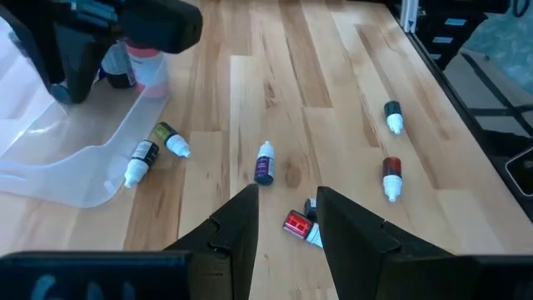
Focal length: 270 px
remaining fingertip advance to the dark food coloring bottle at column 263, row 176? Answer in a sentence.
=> Along where the gripper points, the separation between its tips and the dark food coloring bottle at column 263, row 176 is 6.0 inches.
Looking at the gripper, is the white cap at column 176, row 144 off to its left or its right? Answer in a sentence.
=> Compared with the jaws, the white cap at column 176, row 144 is off to the left.
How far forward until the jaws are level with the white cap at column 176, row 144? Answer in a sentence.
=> Moving straight along its axis, the tool tip reaches the level of the white cap at column 176, row 144 after 6.9 inches.
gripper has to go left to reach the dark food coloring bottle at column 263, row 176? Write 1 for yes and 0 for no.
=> 1
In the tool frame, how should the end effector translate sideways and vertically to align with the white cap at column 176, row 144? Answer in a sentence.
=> The in-plane displacement from the gripper axis to the white cap at column 176, row 144 amounts to 4.2 inches left and 1.4 inches down.
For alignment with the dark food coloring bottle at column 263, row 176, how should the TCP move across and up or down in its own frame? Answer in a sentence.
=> The in-plane displacement from the gripper axis to the dark food coloring bottle at column 263, row 176 amounts to 0.6 inches left and 2.4 inches down.
